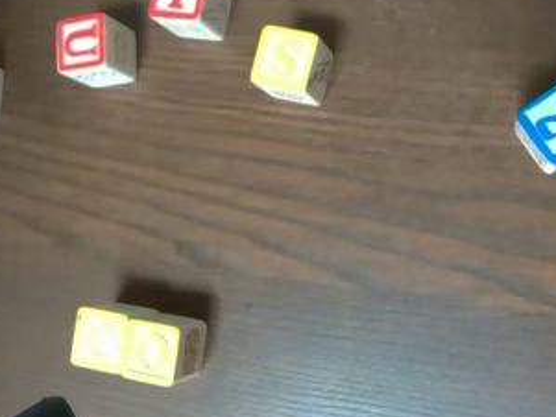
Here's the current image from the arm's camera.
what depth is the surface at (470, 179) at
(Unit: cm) around 29.1 cm
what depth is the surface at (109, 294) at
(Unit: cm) around 35.9 cm
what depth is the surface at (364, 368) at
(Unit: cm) around 30.3 cm
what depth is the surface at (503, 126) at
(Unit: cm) around 28.7 cm
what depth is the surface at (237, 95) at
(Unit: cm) around 34.1 cm
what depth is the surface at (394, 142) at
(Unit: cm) around 30.7 cm
